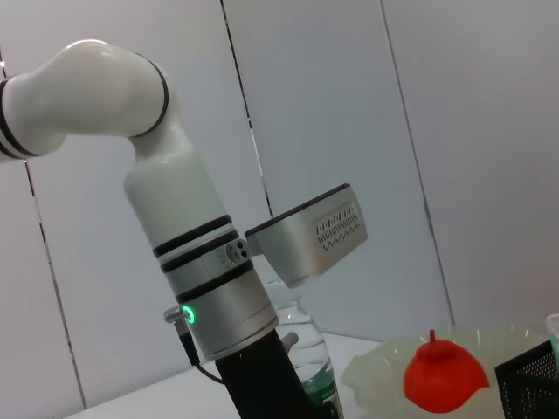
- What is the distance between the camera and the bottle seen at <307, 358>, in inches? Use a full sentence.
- The estimated depth of the bottle seen at <307, 358> from the camera is 18.5in.
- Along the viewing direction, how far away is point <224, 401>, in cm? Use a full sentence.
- The range from the camera to point <224, 401> is 74.3cm.
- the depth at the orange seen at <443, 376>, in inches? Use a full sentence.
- The distance between the lens and the orange seen at <443, 376> is 20.7in.
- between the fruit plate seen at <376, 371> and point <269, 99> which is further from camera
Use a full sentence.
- Between the fruit plate seen at <376, 371> and point <269, 99>, the one lying at greater depth is point <269, 99>.
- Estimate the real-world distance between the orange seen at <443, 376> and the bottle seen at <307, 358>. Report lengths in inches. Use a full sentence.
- Measured point to point, the orange seen at <443, 376> and the bottle seen at <307, 358> are 6.0in apart.
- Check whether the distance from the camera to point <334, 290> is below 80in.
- yes
